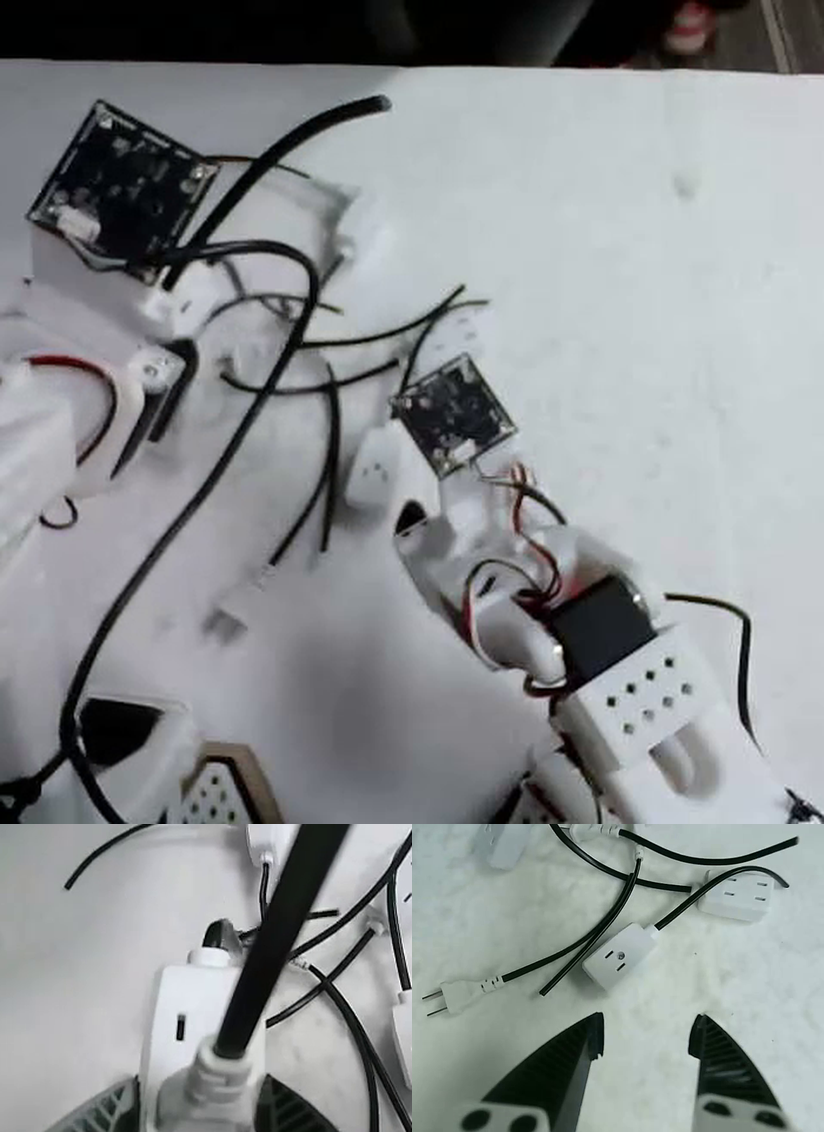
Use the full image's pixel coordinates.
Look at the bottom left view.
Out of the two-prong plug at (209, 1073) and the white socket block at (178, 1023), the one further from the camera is the white socket block.
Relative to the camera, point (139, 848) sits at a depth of 42.9 centimetres.
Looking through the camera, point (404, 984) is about 32.5 centimetres away.
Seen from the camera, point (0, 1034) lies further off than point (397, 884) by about 6.5 centimetres.
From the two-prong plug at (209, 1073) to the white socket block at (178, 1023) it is 2.5 centimetres.
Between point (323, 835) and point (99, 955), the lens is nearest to point (323, 835).
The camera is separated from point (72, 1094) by 37.2 centimetres.
